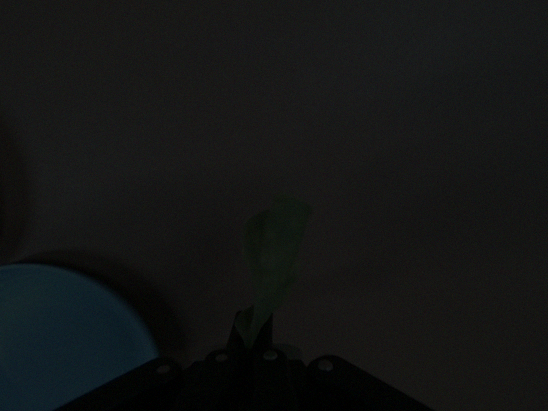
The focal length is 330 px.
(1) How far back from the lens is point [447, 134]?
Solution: around 10.0 in
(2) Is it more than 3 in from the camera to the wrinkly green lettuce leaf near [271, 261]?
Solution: yep
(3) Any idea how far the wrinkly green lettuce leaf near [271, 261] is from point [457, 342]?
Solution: around 9.7 in
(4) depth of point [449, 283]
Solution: around 11.1 in
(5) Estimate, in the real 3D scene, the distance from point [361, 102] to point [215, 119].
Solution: around 4.4 in
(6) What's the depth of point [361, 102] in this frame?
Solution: around 9.8 in
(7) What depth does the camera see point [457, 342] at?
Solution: around 11.5 in
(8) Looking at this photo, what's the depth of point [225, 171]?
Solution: around 10.3 in
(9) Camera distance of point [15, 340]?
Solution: around 11.4 in
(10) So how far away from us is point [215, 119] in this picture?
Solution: around 10.0 in
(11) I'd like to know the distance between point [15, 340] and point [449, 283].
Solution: around 15.0 in
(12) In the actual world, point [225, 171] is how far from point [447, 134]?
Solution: around 6.9 in
